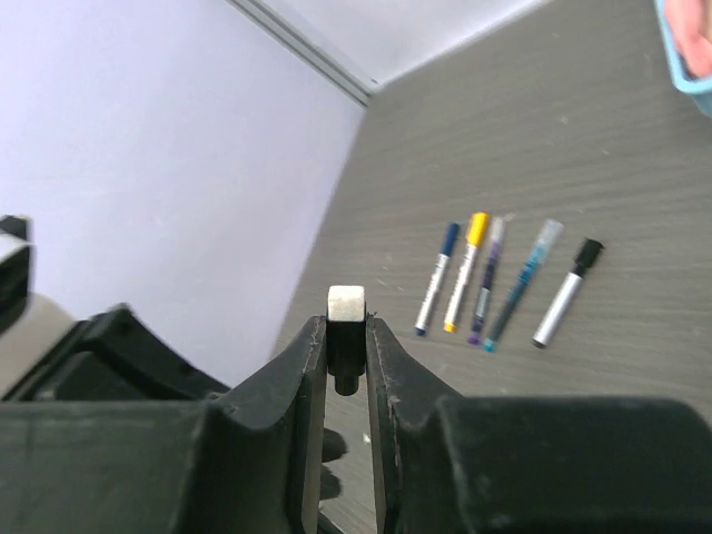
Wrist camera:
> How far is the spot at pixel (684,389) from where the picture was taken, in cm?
29 centimeters
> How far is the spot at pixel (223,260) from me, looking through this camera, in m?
0.78 meters
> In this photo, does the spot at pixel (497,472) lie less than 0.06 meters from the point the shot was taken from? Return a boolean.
true
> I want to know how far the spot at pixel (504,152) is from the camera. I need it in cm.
52 centimeters
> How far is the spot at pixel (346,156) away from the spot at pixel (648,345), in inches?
28 inches
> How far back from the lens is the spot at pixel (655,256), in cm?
34 centimeters
